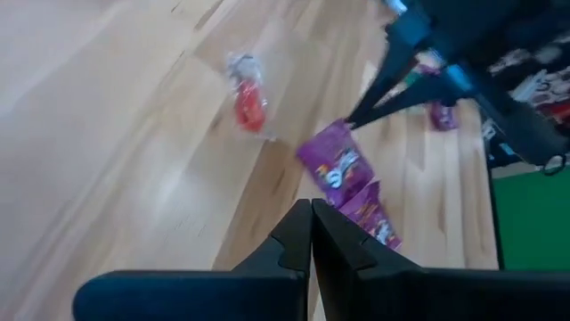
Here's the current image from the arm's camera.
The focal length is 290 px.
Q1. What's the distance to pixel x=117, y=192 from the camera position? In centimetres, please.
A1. 16.3cm

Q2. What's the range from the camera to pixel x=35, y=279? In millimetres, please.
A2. 133mm

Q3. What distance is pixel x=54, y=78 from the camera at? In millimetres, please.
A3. 162mm

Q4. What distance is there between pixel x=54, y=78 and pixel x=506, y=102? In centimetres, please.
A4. 26.9cm

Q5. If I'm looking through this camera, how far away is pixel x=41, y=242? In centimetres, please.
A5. 13.8cm

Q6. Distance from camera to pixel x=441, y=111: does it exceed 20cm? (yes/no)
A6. Yes

